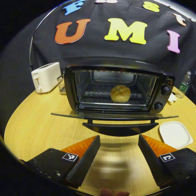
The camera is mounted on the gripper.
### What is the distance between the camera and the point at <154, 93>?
21.0cm

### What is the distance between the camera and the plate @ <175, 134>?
16.9cm

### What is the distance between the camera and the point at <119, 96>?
26.3cm

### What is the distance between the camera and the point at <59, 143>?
20.2cm

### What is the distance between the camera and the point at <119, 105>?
27.2cm

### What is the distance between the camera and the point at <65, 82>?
23.5cm

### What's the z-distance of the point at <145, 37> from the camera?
45.1cm

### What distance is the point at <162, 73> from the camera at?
17.4cm

